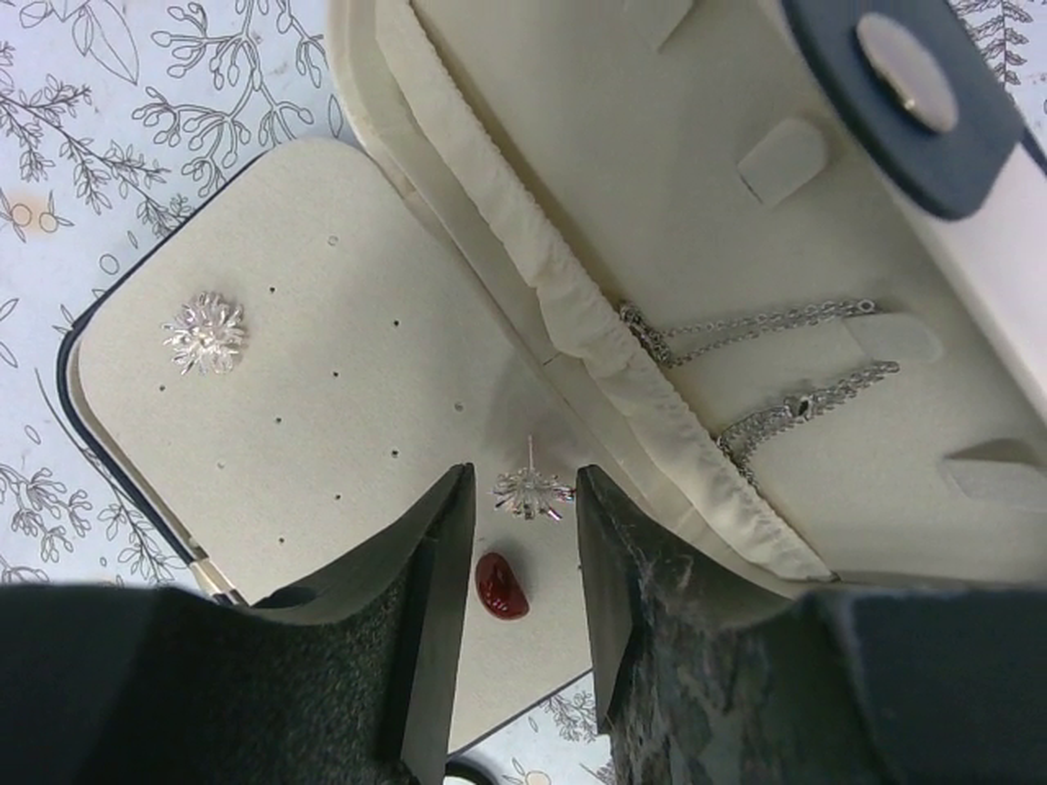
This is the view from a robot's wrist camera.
To place the small silver starburst earring at (208, 331) at the red drop at (499, 589), the robot would have to move it horizontally to the right in the image.
Along the image's vertical axis, the small silver starburst earring at (208, 331) is displaced from the red drop at (499, 589) in this direction: up.
